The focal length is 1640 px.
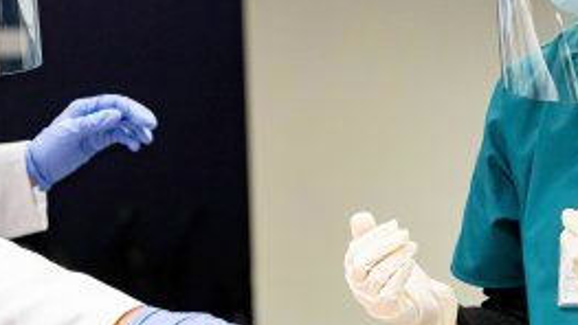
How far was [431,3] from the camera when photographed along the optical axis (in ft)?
12.1

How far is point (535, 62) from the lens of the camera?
1.80m

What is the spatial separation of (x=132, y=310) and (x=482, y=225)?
55 centimetres

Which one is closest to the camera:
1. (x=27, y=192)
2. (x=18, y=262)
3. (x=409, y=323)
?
(x=18, y=262)

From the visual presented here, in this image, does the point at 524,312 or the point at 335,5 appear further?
the point at 335,5

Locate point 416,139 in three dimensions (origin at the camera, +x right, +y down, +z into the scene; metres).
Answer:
(0.29, -0.05, 3.73)

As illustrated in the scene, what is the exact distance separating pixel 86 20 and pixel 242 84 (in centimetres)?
41

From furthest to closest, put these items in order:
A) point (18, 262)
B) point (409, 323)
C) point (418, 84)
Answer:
point (418, 84), point (409, 323), point (18, 262)

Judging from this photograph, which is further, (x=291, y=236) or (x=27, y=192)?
(x=291, y=236)

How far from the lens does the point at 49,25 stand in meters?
3.86

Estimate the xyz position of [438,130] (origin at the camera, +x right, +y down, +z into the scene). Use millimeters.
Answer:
(339, -72, 3716)

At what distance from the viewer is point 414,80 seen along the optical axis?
371cm

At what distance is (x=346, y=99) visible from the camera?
376cm

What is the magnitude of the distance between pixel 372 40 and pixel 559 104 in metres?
1.92

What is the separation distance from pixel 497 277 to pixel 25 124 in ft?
6.76

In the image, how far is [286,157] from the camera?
12.5 feet

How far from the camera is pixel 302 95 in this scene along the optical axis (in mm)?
3774

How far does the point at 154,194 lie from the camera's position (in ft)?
13.0

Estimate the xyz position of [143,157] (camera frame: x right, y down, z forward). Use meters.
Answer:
(-0.35, -0.01, 3.96)

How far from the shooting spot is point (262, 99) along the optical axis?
3800mm

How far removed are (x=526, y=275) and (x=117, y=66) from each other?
222 cm

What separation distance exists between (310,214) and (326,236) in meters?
0.06

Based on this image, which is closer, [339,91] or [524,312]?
[524,312]
